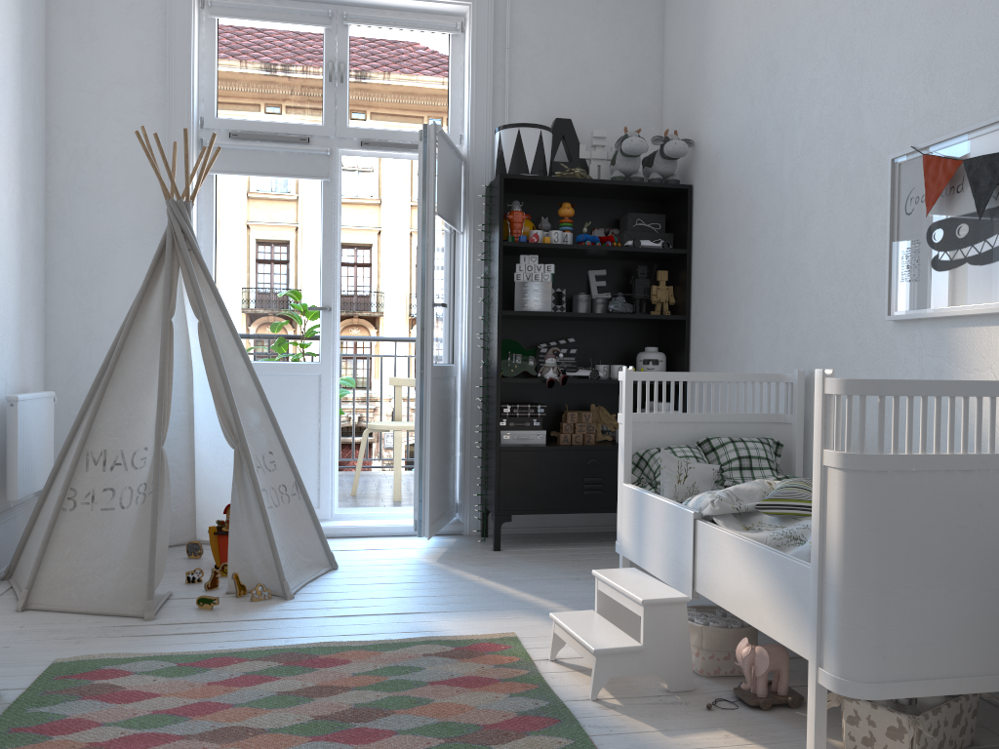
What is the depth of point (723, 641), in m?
2.354
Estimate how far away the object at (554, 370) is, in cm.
388.5
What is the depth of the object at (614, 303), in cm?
409.9
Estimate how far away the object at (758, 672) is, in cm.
215.4
